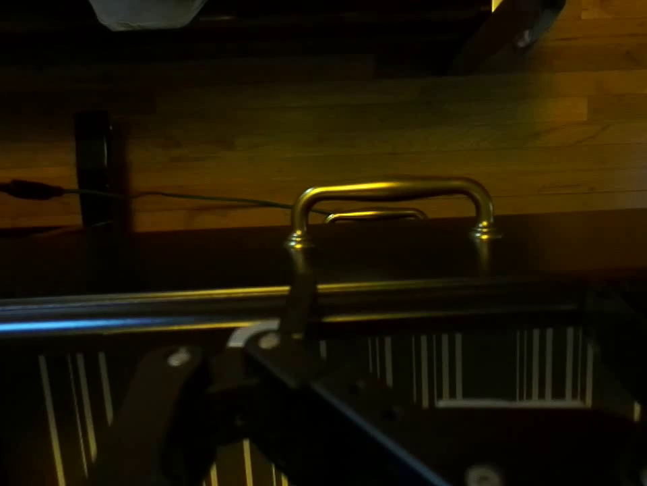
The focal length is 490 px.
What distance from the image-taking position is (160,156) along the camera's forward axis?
4.385ft

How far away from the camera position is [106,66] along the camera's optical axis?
4.302 ft

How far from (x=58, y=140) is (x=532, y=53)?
1250 mm

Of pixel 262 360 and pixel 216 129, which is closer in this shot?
pixel 262 360

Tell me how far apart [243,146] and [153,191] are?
0.266 metres

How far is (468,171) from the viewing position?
1283 mm

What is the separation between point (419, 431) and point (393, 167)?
1.249 meters

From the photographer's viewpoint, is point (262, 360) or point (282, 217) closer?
point (262, 360)

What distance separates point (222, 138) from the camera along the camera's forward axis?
131.7 centimetres

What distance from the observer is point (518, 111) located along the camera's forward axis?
1.255 meters

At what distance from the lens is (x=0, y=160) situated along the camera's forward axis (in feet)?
4.498

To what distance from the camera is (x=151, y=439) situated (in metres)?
0.087

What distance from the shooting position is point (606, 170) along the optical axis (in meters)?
1.263

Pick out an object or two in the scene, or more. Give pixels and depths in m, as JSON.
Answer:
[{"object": "brass handle", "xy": [392, 188], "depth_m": 0.244}]

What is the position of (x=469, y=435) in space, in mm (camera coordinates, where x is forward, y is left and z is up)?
(84, -25, -33)

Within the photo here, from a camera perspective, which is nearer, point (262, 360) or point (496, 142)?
point (262, 360)

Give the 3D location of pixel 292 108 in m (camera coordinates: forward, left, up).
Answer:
(1.294, 0.080, 0.349)

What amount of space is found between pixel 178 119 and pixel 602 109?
1.105 m
